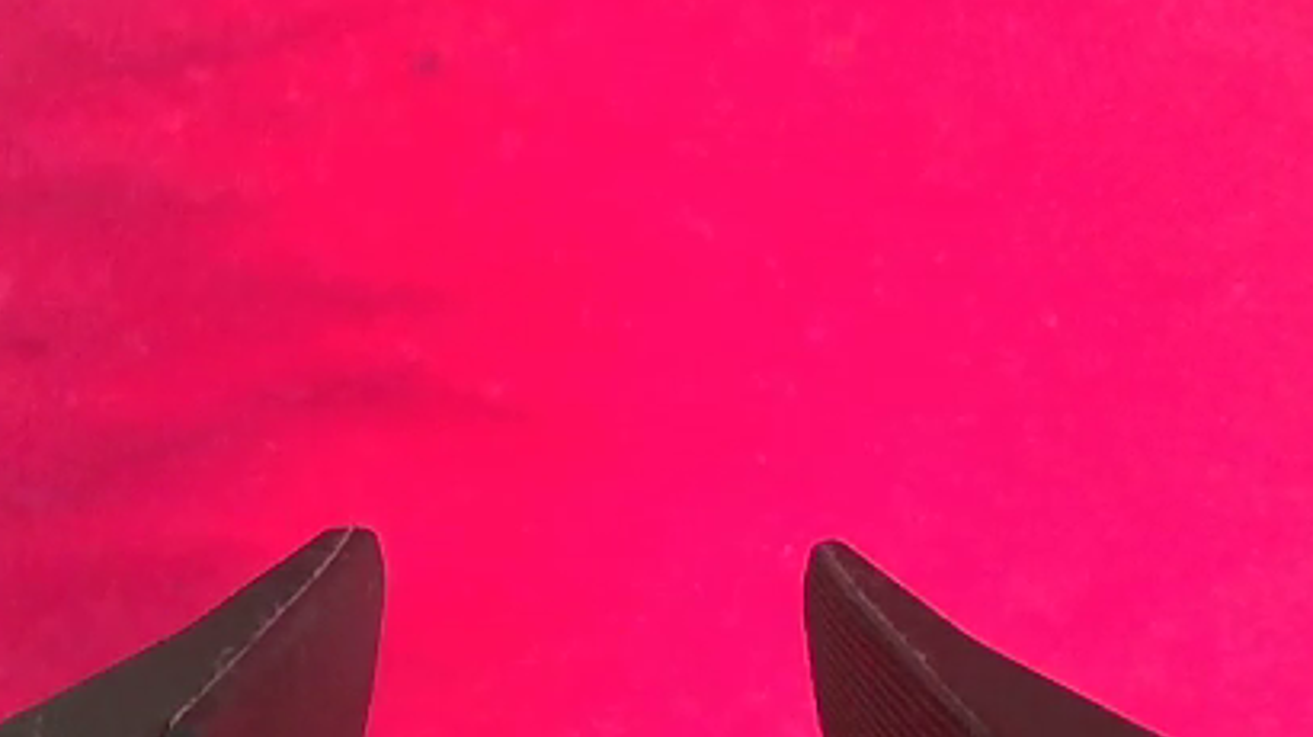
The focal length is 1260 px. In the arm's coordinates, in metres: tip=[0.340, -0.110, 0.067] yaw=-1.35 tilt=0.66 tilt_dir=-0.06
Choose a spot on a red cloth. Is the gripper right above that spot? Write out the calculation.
Red cloth: pixel (565, 113)
Where the gripper would land: (516, 450)
Gap right in the picture ≈ 0.007 m
Gap up in the picture ≈ 0.052 m
Picture right, in the arm's axes = (cos(yaw), sin(yaw)) = (cos(-1.35), sin(-1.35)) = (0.219, -0.976)
Picture up, in the arm's axes = (-sin(yaw), cos(yaw)) = (0.976, 0.219)
Move = gap right * picture right + gap up * picture up = 0.007 * (0.219, -0.976) + 0.052 * (0.976, 0.219) = (0.052, 0.005) m
New position = tip + move = (0.340, -0.110) + (0.052, 0.005) = (0.392, -0.105) m
Length of the move = sqrt(0.052^2 + 0.005^2) = 0.052 m
Lined up (within 0.02 m)? 0.052 >= 0.02, so no
